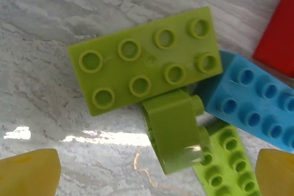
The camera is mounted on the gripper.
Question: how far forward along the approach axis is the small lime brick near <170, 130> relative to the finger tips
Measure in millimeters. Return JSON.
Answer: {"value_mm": 9}

